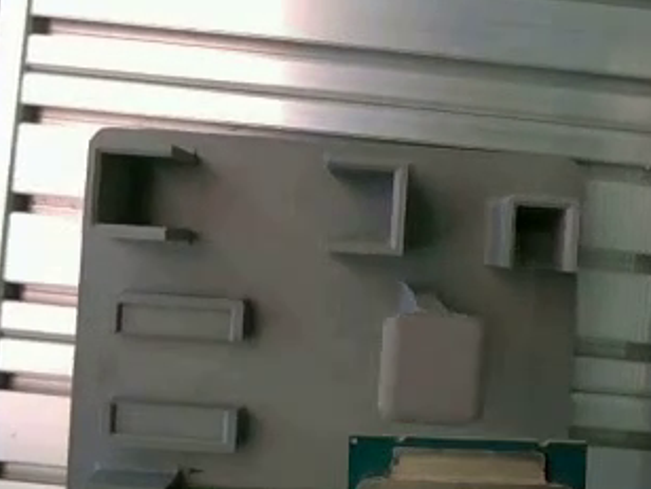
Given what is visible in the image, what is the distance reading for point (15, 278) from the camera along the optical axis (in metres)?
0.39

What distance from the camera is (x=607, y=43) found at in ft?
1.19

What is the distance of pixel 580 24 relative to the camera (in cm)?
36.4

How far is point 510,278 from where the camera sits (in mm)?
364

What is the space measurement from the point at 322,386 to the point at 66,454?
0.388ft

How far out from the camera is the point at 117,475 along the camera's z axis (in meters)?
0.37

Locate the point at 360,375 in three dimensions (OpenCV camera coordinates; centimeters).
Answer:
(1.6, 5.7, 36.9)

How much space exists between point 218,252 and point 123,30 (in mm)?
109

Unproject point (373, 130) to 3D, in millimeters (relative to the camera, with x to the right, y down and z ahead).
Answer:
(22, -51, 374)

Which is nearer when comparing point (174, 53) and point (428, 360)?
point (428, 360)

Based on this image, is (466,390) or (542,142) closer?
(466,390)

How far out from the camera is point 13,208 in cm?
39.1

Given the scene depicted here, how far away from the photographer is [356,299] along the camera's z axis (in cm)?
36.9

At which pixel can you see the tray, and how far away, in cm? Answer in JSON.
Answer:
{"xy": [229, 259], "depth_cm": 37.3}

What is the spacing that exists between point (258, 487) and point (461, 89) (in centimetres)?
19.7

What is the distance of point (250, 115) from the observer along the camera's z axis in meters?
0.38

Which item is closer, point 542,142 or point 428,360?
point 428,360

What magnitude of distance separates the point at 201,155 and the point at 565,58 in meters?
0.17
